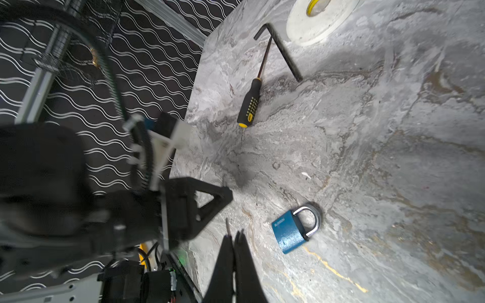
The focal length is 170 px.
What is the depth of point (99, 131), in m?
0.547
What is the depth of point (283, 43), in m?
0.318
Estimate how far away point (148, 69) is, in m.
0.636
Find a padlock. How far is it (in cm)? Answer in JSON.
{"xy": [292, 235], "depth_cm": 20.1}
